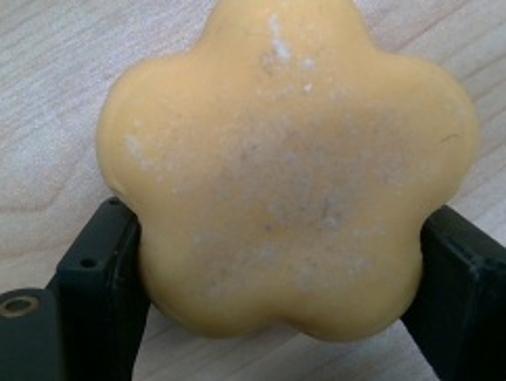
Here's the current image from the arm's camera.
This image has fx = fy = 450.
Does the flower-shaped soap at (289,139) fit in 100 mm of space side to side? yes
Depth of the flower-shaped soap at (289,139) from the viewer (millimeters)? Use a full sentence. Relative to the camera, the flower-shaped soap at (289,139) sits at a depth of 74 mm.
